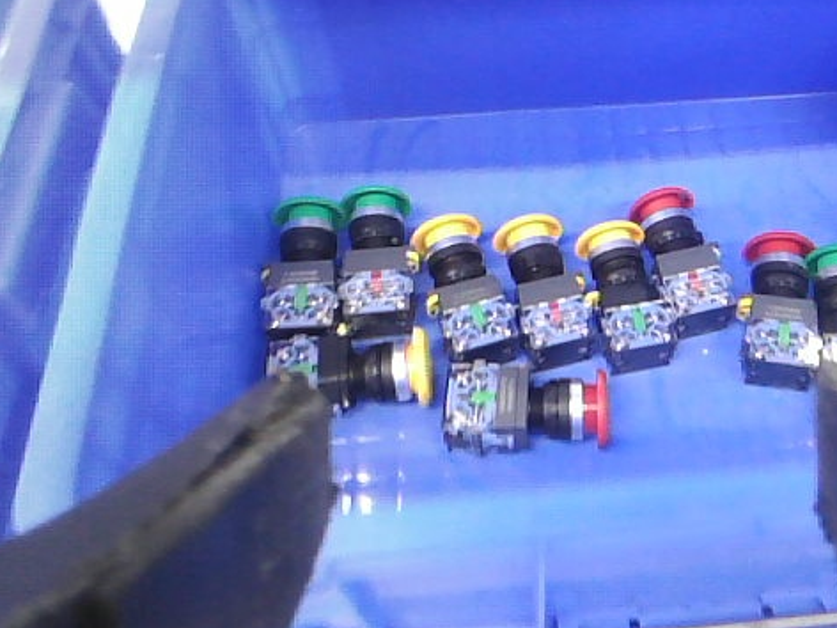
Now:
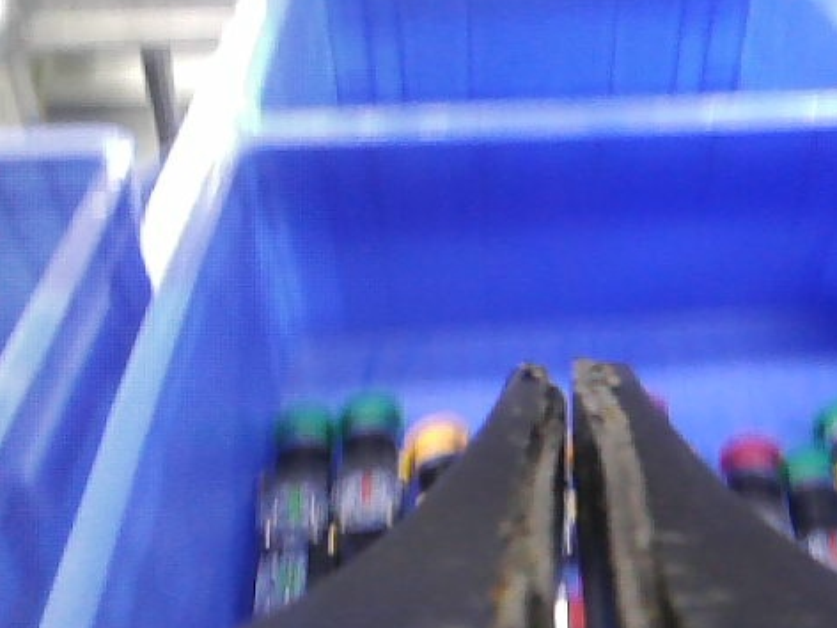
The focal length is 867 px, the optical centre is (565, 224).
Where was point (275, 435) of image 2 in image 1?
[277, 224]
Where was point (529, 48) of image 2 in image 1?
out of view
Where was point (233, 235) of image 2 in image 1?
[204, 7]
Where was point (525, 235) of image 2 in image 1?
[540, 7]
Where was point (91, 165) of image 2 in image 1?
out of view
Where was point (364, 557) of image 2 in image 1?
on the gripper
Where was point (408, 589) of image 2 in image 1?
on the gripper
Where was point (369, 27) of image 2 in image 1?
out of view
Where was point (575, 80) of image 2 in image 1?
out of view
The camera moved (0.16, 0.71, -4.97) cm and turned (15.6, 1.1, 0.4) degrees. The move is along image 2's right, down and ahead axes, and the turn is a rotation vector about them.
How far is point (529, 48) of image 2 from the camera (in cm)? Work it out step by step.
Same point in image 1: out of view, so can't triangulate
Estimated depth ≈ 82.8 cm
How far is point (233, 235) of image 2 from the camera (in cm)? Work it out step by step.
Same point in image 1: (204, 7)
Lens distortion: small
Corrected for the turn = (204, 7) rotated by (-15.6, -1.1, -0.4) degrees = (195, 249)
Disparity in x = 195 − 233 = -38 px
Pixels from centre = 195 − 565 = -370 px
Depth = (focal length × move right − pixels from centre × move ahead) / disparity = (867 × 0.16 − (-370) × (-4.97)) / (-38) = (138.72 − 1838.9) / (-38) = -1700.18 / (-38) = 44.7 cm
